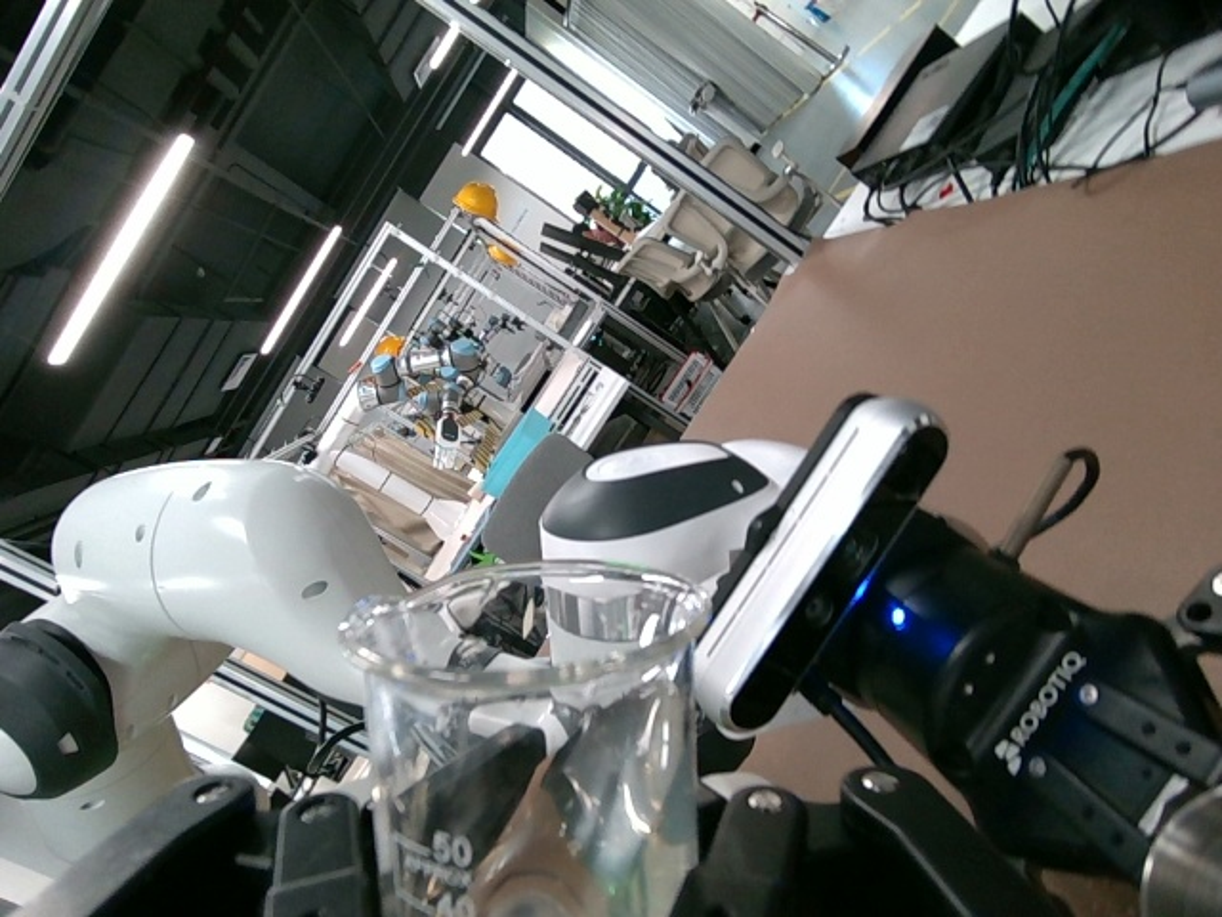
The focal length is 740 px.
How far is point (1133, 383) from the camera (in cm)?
47.1
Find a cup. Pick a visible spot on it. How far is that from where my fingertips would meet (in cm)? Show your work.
Where the fingertips would meet: at (567, 730), depth: about 16.4 cm
Cup: at (531, 707), depth: about 9.0 cm
Forward = object depth - fingertip depth = 9.0 - 16.4 = -7.4 cm
Right of the fingertips: about 0.1 cm
Down from the fingertips: about -3.0 cm
Distance = sqrt(forward^2 + right^2 + down^2) = sqrt((-7.4)^2 + 0.1^2 + (-3.0)^2) = 8.0 cm
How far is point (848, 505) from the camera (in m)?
0.215
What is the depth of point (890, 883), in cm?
9.2
